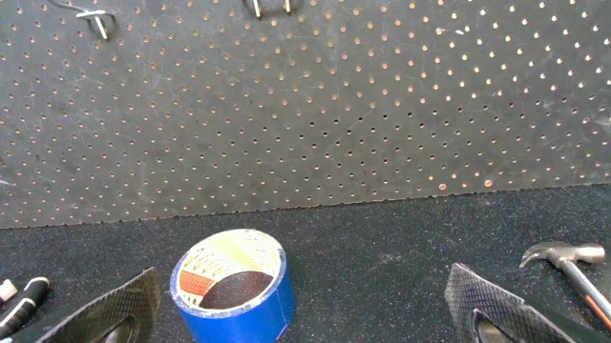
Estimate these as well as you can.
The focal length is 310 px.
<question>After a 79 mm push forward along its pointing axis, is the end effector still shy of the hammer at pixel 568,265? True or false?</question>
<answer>true</answer>
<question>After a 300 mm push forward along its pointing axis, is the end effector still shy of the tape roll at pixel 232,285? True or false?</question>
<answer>false</answer>
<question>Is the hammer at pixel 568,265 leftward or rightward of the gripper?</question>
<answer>Hmm, right.</answer>
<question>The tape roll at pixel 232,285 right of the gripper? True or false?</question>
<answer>false</answer>
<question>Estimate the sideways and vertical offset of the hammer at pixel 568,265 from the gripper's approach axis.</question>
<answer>Move 212 mm right and 110 mm down.</answer>
